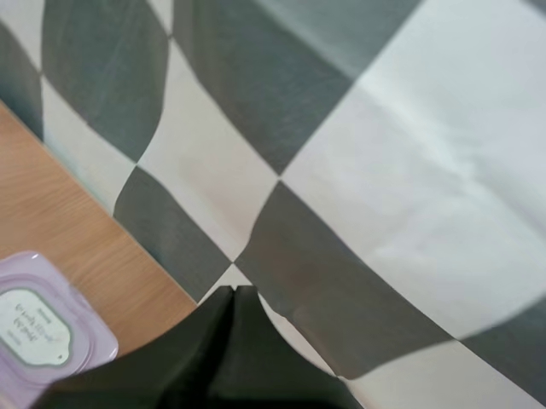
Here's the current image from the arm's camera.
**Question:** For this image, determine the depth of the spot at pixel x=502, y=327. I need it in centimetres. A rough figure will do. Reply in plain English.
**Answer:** The spot at pixel x=502, y=327 has a depth from the camera of 20 centimeters.

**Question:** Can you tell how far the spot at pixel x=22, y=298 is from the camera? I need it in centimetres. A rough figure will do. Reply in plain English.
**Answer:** Relative to the camera, the spot at pixel x=22, y=298 sits at a depth of 24 centimeters.

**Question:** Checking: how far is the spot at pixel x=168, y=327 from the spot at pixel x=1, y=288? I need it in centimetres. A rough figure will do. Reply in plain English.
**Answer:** Measured point to point, the spot at pixel x=168, y=327 and the spot at pixel x=1, y=288 are 17 centimeters apart.

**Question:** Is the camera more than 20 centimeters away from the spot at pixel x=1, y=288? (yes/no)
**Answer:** yes

